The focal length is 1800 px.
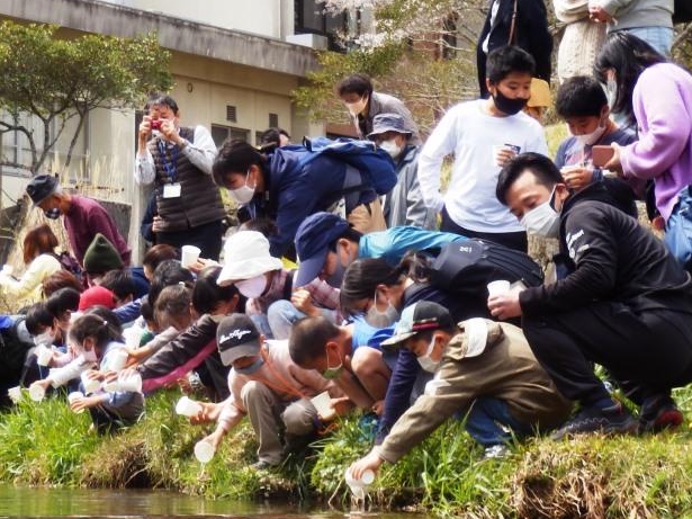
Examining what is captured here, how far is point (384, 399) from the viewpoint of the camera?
7.96m

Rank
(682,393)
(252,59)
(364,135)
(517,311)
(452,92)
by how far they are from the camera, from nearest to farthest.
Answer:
(517,311) < (682,393) < (364,135) < (452,92) < (252,59)

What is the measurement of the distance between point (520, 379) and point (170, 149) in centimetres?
444

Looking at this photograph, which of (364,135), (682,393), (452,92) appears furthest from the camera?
(452,92)

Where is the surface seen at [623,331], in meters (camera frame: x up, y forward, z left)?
(-0.29, 7.28, -1.12)

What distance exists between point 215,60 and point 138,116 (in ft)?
12.7

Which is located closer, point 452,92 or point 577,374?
point 577,374

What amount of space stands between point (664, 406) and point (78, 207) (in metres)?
5.60

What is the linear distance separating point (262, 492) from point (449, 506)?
1.43 meters

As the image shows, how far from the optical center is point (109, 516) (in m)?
7.29

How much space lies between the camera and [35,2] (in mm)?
27519

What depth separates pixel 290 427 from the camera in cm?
843

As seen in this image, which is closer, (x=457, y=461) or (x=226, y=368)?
(x=457, y=461)

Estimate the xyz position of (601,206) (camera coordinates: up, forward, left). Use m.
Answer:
(0.21, 7.33, -1.03)

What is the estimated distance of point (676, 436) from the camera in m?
7.30

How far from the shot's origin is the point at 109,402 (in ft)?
32.1

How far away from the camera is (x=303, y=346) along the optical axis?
797cm

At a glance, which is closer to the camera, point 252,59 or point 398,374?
point 398,374

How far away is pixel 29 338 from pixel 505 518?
4.97 m

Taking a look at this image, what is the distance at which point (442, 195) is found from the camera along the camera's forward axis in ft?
30.8

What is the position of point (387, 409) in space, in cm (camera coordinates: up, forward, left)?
(-64, 770, -18)

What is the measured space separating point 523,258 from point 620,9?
5.70 feet

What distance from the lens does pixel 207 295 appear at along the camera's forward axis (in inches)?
349
